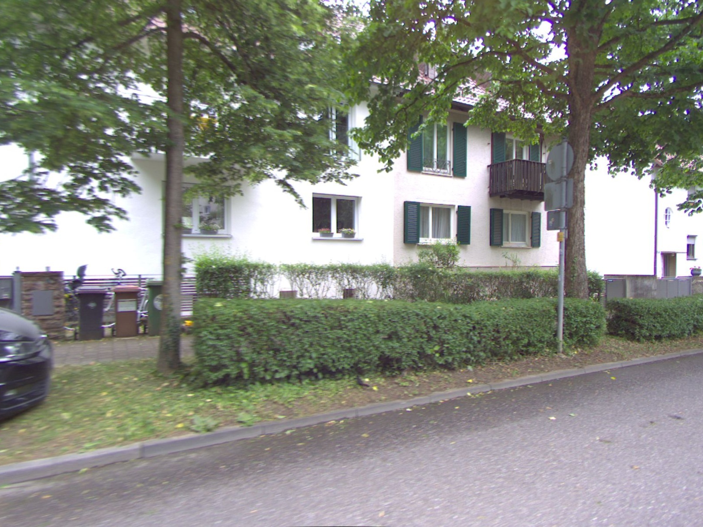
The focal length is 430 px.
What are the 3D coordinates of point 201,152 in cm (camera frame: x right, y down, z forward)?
(-210, -149, 602)

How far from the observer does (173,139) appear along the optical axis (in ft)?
15.7

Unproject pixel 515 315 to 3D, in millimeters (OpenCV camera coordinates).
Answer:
(2427, 748, 6461)

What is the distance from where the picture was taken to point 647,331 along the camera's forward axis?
27.7 ft

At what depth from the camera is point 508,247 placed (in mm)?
17186

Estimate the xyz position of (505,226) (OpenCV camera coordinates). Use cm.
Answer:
(609, -141, 1726)

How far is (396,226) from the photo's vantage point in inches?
569

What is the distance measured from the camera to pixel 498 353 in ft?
21.4

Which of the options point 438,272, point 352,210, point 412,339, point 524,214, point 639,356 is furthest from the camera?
point 524,214

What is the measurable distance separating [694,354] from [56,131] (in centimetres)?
1008

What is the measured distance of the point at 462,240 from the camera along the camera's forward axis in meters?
15.7

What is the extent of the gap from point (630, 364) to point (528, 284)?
22.3ft

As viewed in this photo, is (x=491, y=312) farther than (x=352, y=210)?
No

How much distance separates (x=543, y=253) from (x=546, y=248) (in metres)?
0.28

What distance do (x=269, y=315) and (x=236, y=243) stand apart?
732 centimetres

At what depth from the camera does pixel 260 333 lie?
4.59 metres

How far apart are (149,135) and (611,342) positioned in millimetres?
8028

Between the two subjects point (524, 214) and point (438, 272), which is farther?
point (524, 214)

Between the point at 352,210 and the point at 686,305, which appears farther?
the point at 352,210

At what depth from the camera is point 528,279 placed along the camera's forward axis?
44.2ft

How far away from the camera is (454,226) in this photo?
15.7 metres

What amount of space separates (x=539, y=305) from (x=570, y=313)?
2.61ft

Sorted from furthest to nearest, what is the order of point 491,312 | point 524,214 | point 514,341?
point 524,214, point 514,341, point 491,312
